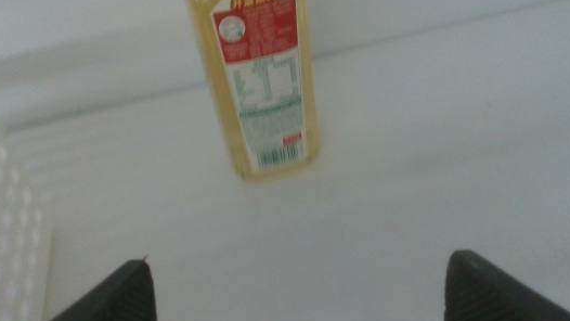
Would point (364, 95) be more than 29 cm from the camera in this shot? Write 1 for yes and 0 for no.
1
